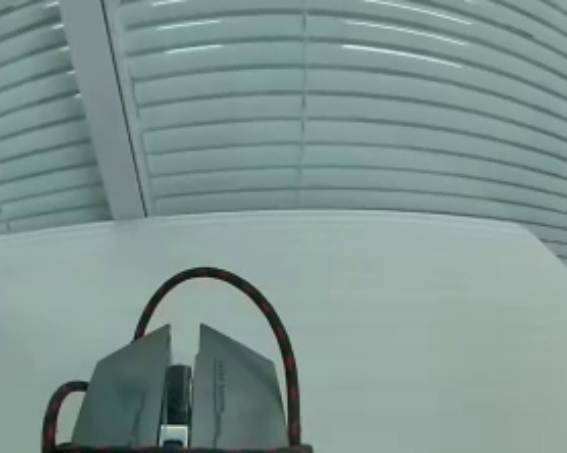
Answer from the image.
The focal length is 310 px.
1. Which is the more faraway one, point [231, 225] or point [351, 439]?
point [231, 225]
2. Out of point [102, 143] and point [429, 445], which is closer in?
point [429, 445]
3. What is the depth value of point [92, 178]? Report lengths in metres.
0.414 metres
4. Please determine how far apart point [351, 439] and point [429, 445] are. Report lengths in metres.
0.072 metres
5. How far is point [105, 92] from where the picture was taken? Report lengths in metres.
0.361 metres
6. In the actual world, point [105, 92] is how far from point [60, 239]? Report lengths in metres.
0.215 metres
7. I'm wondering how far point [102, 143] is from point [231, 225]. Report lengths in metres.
0.212 metres
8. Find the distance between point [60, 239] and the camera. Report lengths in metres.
0.366 metres
